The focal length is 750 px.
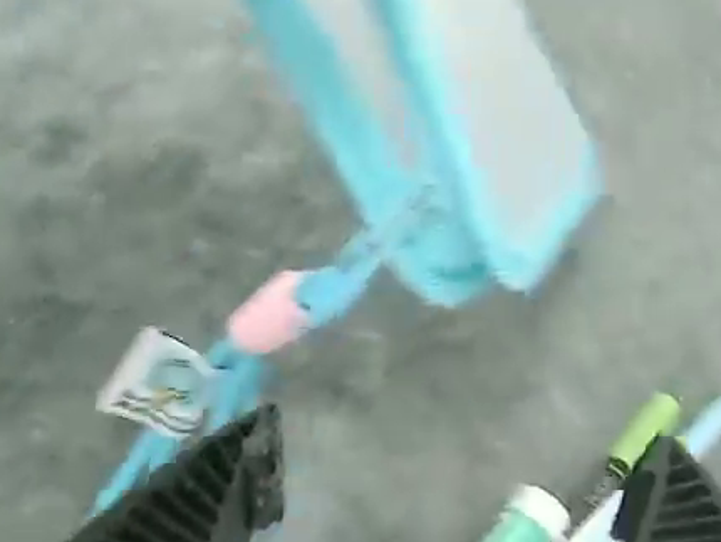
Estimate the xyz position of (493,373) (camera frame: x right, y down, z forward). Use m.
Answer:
(0.052, 0.040, 0.296)

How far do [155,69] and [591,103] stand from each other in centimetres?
20.9

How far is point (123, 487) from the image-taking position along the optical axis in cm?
23.0

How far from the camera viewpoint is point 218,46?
0.304 meters

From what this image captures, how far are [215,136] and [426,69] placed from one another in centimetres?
14.1

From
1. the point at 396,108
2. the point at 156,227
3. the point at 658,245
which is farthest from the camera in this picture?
the point at 658,245

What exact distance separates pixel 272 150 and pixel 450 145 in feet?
0.455

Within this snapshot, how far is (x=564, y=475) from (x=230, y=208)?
16.3cm

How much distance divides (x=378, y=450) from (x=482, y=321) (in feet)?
0.234

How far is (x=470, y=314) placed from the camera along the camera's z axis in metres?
0.302

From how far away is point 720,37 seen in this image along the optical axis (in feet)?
1.426

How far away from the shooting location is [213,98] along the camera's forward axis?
29.4 centimetres

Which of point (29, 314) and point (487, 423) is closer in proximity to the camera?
point (29, 314)

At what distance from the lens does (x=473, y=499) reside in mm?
272

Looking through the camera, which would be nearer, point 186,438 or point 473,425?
point 186,438

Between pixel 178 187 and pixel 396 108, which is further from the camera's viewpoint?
pixel 178 187

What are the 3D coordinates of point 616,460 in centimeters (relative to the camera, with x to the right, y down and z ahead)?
(10.1, 7.5, 29.9)

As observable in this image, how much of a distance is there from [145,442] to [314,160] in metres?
0.127

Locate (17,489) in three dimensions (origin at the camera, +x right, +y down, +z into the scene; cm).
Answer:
(-10.1, 6.4, 21.9)

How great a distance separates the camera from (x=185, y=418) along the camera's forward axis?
0.243m

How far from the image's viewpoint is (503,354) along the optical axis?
30.1 centimetres

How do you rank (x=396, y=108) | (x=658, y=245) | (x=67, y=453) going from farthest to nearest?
1. (x=658, y=245)
2. (x=67, y=453)
3. (x=396, y=108)

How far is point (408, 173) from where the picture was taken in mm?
173
